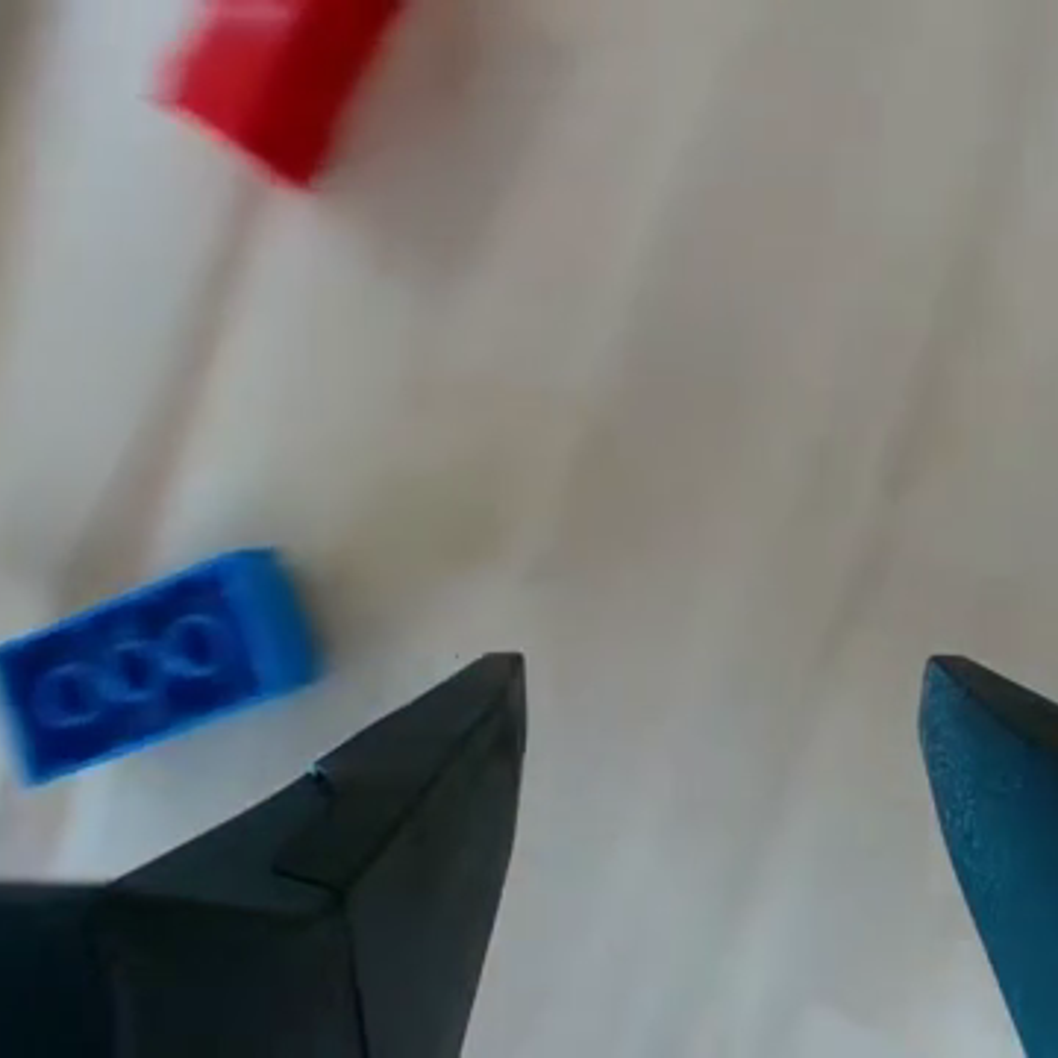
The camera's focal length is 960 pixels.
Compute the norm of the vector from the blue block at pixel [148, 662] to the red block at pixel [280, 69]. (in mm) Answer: 127 millimeters.
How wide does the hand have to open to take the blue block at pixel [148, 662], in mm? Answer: 32 millimeters.
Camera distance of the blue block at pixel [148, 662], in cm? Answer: 20.5 centimeters.
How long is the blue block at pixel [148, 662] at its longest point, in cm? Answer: 6.7 centimeters.
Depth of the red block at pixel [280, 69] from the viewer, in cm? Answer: 18.9 centimeters.
